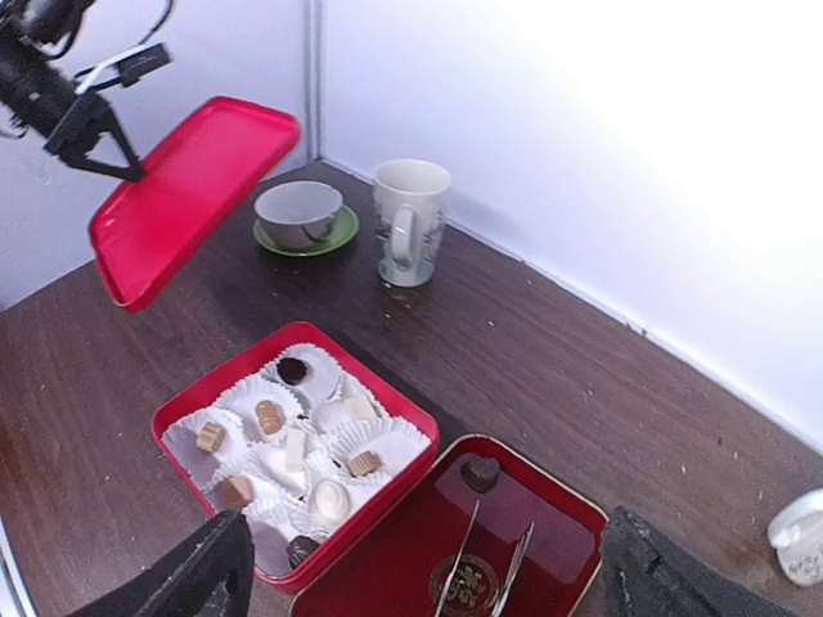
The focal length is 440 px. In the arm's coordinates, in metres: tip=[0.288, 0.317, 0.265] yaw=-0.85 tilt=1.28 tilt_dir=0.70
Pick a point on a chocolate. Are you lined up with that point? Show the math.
Chocolate: at (481, 472)
Going straight down, the gripper lands: below the picture
Error right in the picture ≈ 0.069 m
Error up in the picture ≈ 0.144 m
Picture right, in the arm's axes = (cos(yaw), sin(yaw)) = (cos(-0.85), sin(-0.85)) = (0.660, -0.751)
Picture up, in the arm's axes = (-sin(yaw), cos(yaw)) = (0.751, 0.660)
Move = error right × picture right + error up × picture up = 0.069 × (0.660, -0.751) + 0.144 × (0.751, 0.660) = (0.154, 0.043) m
Target = tip + move = (0.288, 0.317) + (0.154, 0.043) = (0.442, 0.360) m
Length of the move = √(0.154² + 0.043²) = 0.160 m
Lined up (within 0.02 m)? 0.160 ≥ 0.02, so no
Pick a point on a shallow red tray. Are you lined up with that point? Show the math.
Shallow red tray: at (152, 224)
Going straight down, the gripper lands: below the picture
Error right in the picture ≈ -0.218 m
Error up in the picture ≈ 0.246 m
Picture right, in the arm's axes = (cos(yaw), sin(yaw)) = (cos(-0.85), sin(-0.85)) = (0.660, -0.751)
Picture up, in the arm's axes = (-sin(yaw), cos(yaw)) = (0.751, 0.660)
Move = error right × picture right + error up × picture up = -0.218 × (0.660, -0.751) + 0.246 × (0.751, 0.660) = (0.041, 0.326) m
Target = tip + move = (0.288, 0.317) + (0.041, 0.326) = (0.329, 0.643) m
Length of the move = √(0.041² + 0.326²) = 0.329 m
Lined up (within 0.02 m)? 0.329 ≥ 0.02, so no
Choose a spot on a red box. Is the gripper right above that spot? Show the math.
Red box: at (390, 555)
Going straight down, the gripper lands: below the picture
Error right in the picture ≈ -0.007 m
Error up in the picture ≈ 0.071 m
Picture right, in the arm's axes = (cos(yaw), sin(yaw)) = (cos(-0.85), sin(-0.85)) = (0.660, -0.751)
Picture up, in the arm's axes = (-sin(yaw), cos(yaw)) = (0.751, 0.660)
Move = error right × picture right + error up × picture up = -0.007 × (0.660, -0.751) + 0.071 × (0.751, 0.660) = (0.049, 0.052) m
Target = tip + move = (0.288, 0.317) + (0.049, 0.052) = (0.337, 0.369) m
Length of the move = √(0.049² + 0.052²) = 0.071 m
Lined up (within 0.02 m)? 0.071 ≥ 0.02, so no
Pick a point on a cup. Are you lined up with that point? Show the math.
Cup: at (401, 225)
Going straight down, the gripper lands: below the picture
Error right in the picture ≈ -0.010 m
Error up in the picture ≈ 0.359 m
Picture right, in the arm's axes = (cos(yaw), sin(yaw)) = (cos(-0.85), sin(-0.85)) = (0.660, -0.751)
Picture up, in the arm's axes = (-sin(yaw), cos(yaw)) = (0.751, 0.660)
Move = error right × picture right + error up × picture up = -0.010 × (0.660, -0.751) + 0.359 × (0.751, 0.660) = (0.263, 0.244) m
Target = tip + move = (0.288, 0.317) + (0.263, 0.244) = (0.551, 0.561) m
Length of the move = √(0.263² + 0.244²) = 0.359 m
Lined up (within 0.02 m)? 0.359 ≥ 0.02, so no
